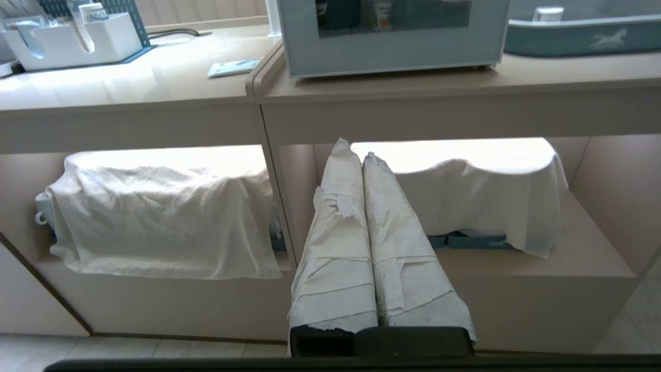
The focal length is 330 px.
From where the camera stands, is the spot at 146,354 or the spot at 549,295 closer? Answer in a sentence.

Depth-wise, of the spot at 146,354 and the spot at 549,295, the nearer is the spot at 549,295.

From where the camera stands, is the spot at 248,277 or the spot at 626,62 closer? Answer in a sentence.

Depth-wise, of the spot at 248,277 and the spot at 626,62, the nearer is the spot at 626,62.

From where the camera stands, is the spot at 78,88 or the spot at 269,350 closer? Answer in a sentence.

Depth-wise, of the spot at 78,88 and the spot at 269,350, the nearer is the spot at 78,88.

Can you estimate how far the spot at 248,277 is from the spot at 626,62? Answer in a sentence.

The distance separating the spot at 626,62 and the spot at 248,277 is roughly 961 mm.

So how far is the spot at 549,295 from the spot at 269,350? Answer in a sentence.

Measured in 3D, the distance from the spot at 549,295 to the spot at 269,350 is 894 mm.

